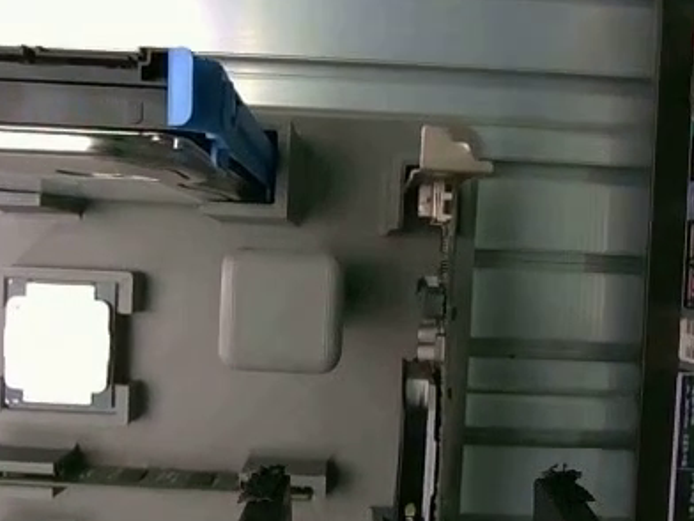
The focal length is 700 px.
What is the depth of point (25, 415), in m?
0.292
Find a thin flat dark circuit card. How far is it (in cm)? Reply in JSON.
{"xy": [413, 511], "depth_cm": 23.2}
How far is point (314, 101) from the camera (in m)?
0.307
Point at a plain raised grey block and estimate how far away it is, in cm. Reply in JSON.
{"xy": [278, 309], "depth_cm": 16.4}
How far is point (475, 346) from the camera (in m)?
0.311
